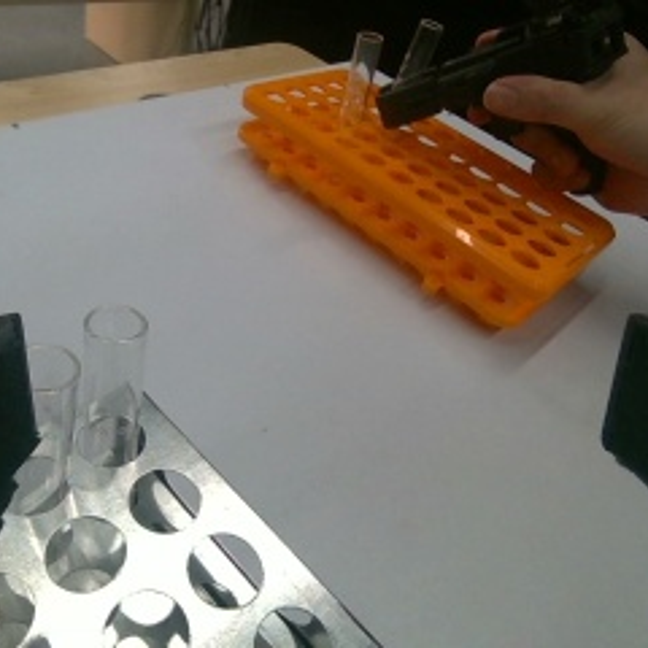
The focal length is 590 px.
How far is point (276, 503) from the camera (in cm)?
24.1
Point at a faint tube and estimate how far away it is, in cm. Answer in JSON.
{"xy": [368, 41], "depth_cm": 33.3}
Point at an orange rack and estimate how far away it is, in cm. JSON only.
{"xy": [498, 238], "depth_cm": 33.9}
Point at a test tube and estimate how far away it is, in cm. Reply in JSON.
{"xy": [106, 438], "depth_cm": 15.7}
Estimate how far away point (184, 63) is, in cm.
59.1
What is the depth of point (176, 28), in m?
1.76
